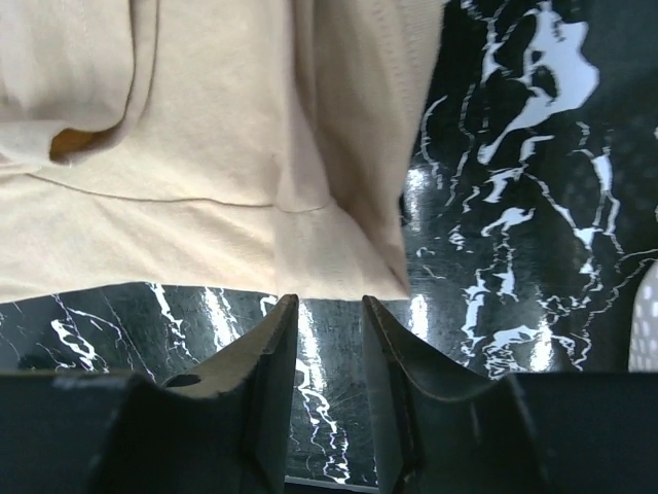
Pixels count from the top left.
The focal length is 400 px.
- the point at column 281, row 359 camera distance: 0.100 m
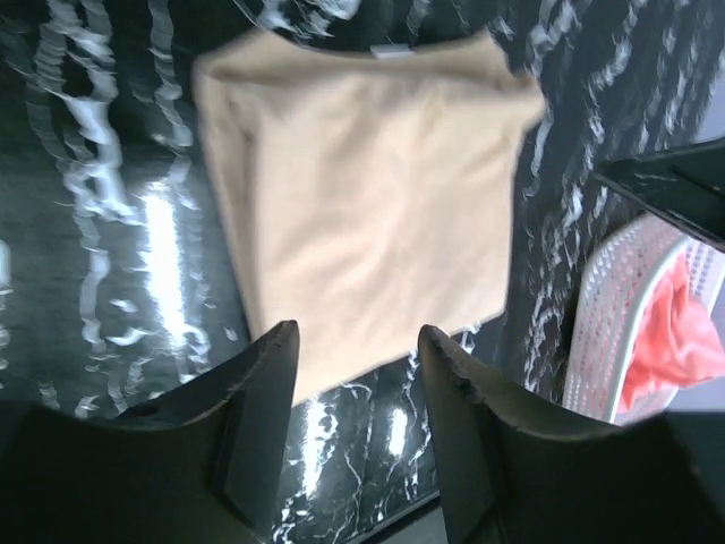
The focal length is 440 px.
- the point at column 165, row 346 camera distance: 0.272 m
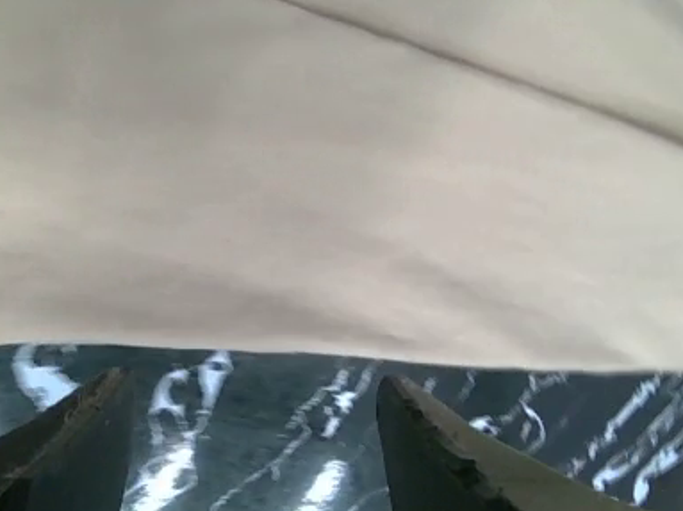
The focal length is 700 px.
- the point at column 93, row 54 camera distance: 0.187 m
